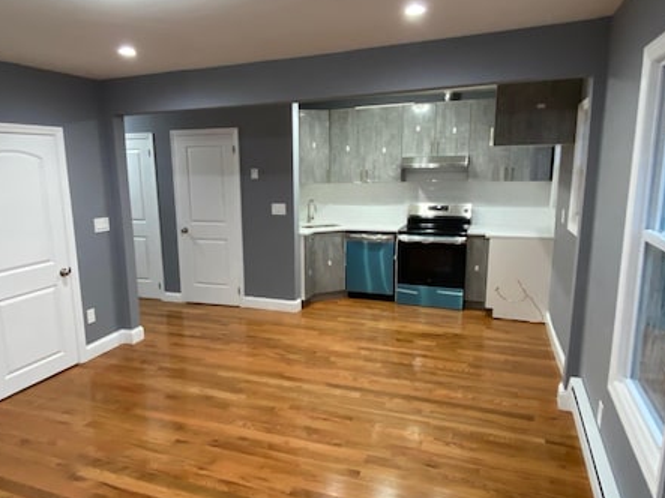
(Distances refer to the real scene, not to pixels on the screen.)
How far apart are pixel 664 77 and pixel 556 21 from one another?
3.27 feet

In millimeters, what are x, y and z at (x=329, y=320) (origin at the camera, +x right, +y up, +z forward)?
(-44, -760, 4888)

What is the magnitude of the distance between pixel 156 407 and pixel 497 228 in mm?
3993

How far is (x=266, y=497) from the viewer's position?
2265mm

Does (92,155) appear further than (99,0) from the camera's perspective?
Yes

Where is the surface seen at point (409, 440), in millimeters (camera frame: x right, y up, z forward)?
(450, -1145, 2774)

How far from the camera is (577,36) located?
2.71 meters

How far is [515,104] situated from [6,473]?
439cm

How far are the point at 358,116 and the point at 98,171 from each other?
2.92 metres

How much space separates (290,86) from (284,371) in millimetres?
2198

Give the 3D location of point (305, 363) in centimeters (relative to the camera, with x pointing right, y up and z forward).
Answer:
(-23, -96, 383)

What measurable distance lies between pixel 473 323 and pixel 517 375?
1173 millimetres

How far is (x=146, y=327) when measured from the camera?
469cm

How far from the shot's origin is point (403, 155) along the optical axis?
17.6ft

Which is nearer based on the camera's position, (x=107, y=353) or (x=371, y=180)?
(x=107, y=353)

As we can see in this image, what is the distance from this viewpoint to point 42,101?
3.40 metres

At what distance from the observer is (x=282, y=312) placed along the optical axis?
16.9 feet

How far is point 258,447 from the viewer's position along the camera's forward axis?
268 cm

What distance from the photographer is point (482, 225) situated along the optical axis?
5.53 meters

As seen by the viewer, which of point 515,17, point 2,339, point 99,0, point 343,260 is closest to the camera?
point 99,0

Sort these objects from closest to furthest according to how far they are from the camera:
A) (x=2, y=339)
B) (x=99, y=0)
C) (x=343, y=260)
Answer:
1. (x=99, y=0)
2. (x=2, y=339)
3. (x=343, y=260)

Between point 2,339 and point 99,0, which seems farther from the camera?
point 2,339

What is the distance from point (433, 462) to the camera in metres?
2.57
